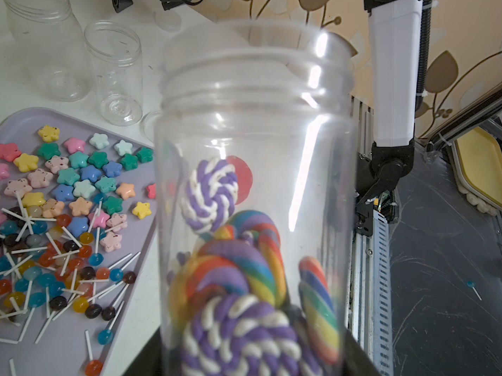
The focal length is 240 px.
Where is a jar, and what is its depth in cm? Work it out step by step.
Pixel: (45, 28)
Opposite edges: (18, 48), (78, 23)
Size in the image = √((78 − 18)² + (48 − 23)²) = 65 px
Physical size ≈ 7.8 cm
Depth = focal length × physical size / size in the image = 240 × 7.8 / 65 = 28.8 cm
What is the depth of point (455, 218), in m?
0.60
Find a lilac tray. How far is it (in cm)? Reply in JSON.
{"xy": [50, 362], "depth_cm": 23.4}
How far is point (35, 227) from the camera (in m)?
0.27
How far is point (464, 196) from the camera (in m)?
0.67
